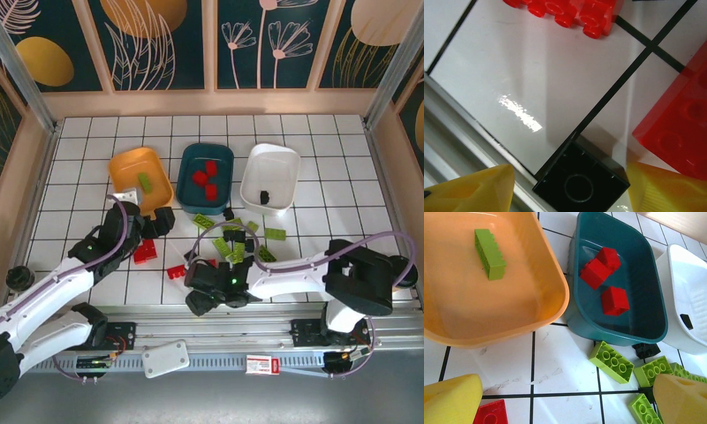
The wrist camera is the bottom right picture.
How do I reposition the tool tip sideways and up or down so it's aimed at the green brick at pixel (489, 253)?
Move 10.2 centimetres to the left and 4.8 centimetres up to align with the green brick at pixel (489, 253).
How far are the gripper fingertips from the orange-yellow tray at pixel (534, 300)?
About 18.8 centimetres straight-line.
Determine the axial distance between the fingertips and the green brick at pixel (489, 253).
About 17.4 centimetres along the axis.
